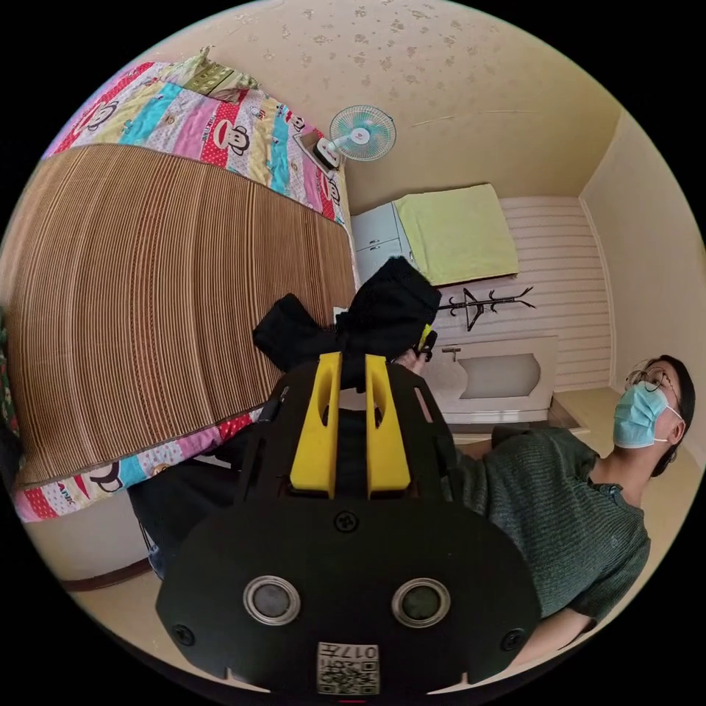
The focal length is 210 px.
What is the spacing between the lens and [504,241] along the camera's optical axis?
1489mm

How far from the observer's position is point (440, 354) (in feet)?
7.253

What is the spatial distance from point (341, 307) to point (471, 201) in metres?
1.895

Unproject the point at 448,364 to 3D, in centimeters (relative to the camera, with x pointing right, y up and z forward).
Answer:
(104.2, -4.1, 219.3)

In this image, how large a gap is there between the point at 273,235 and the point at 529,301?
7.684 ft

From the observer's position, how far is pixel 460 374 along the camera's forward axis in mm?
2146

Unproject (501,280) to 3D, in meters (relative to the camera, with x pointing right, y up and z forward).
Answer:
(1.518, 0.831, 1.752)

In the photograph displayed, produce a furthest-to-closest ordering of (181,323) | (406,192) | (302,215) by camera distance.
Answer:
1. (406,192)
2. (302,215)
3. (181,323)

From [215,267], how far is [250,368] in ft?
1.060

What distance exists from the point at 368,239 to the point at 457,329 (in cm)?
135.7

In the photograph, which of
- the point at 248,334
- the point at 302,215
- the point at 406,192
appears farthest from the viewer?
the point at 406,192

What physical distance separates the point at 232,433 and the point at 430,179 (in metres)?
2.473

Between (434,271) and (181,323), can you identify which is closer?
(181,323)

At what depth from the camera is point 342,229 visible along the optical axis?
1.058 m

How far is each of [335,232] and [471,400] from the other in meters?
2.171

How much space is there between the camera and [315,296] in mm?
865

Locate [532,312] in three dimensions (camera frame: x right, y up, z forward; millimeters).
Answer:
(1853, 497, 1660)

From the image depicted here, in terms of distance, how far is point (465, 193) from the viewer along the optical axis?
60.37 inches

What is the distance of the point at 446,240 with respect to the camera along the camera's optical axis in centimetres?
171.3

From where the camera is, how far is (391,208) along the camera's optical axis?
6.003 ft

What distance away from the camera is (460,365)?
6.992 feet

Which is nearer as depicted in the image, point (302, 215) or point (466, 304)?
point (302, 215)
